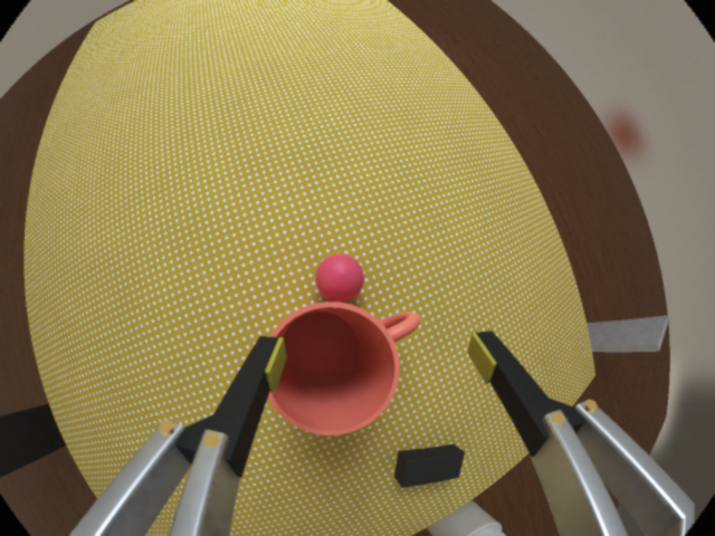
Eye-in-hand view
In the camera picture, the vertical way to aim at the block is down.
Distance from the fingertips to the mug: 0.146 m.
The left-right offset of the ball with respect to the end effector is 0.021 m to the left.
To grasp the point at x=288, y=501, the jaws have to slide left.
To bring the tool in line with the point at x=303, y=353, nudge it left.
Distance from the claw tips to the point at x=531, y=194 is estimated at 0.380 m.
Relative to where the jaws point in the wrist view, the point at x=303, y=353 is 0.085 m down.
